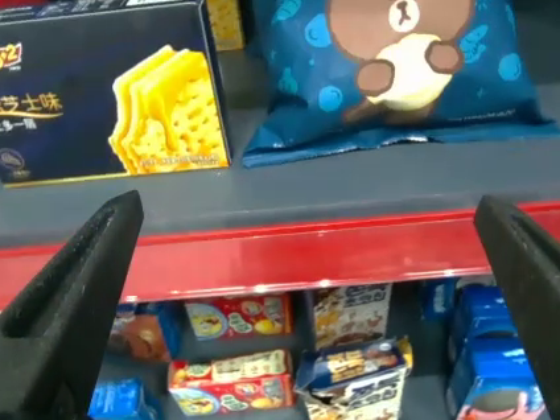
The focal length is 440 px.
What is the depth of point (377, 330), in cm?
65.1
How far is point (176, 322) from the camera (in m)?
0.667
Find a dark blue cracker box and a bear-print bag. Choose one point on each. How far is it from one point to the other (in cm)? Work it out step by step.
Dark blue cracker box: pixel (79, 82), depth ≈ 25.2 cm
Bear-print bag: pixel (396, 68), depth ≈ 25.5 cm
Gap across the image ≈ 18.5 cm
Depth gap = 25.5 - 25.2 = 0.3 cm
Straight-line distance = sqrt(gap across the image^2 + depth gap^2) = sqrt(18.5^2 + 0.3^2) = 18.5 cm
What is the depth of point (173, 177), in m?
0.293
